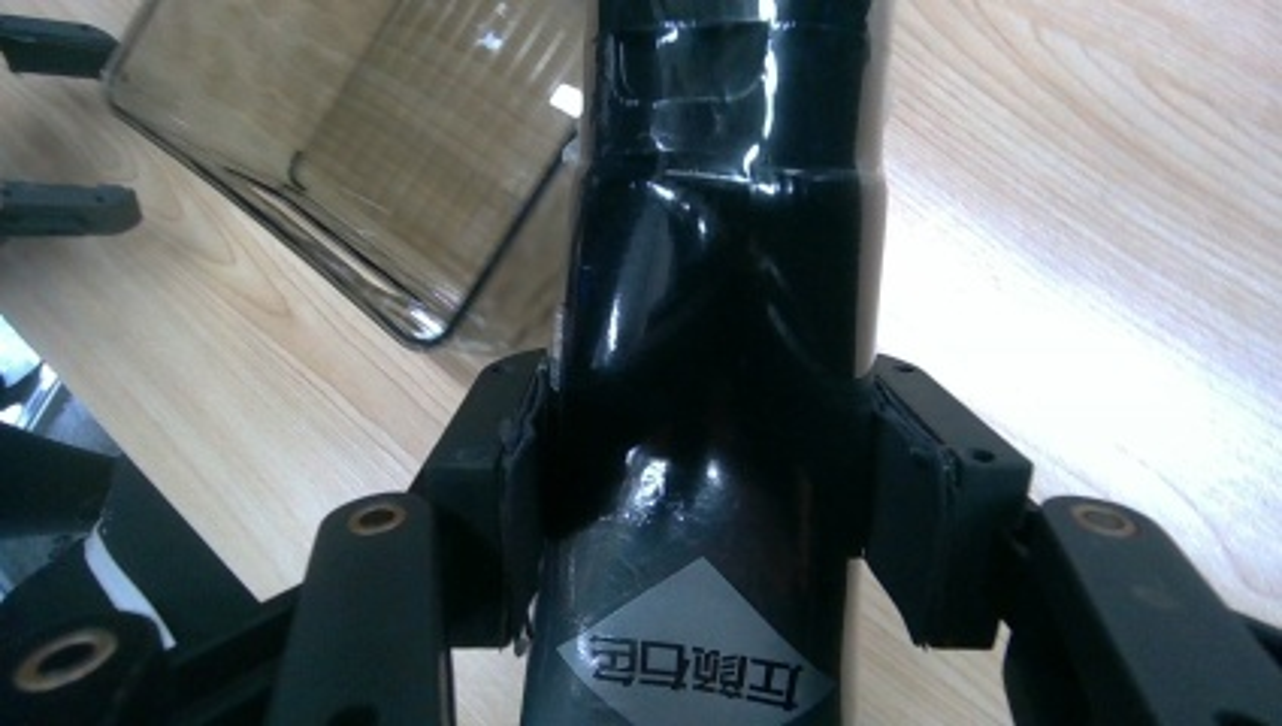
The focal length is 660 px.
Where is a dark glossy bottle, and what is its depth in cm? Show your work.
Position in the image: (706, 491)
Edges: (554, 351), (862, 377)
Size in pixels = √((862 − 554)² + (377 − 351)²) = 309 px
Real size ≈ 3.9 cm
Distance from the camera = focal length × real size / size in pixels = 660 × 3.9 / 309 = 8.3 cm
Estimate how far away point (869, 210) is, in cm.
7.7
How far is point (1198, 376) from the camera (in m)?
0.19
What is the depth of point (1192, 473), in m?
0.18
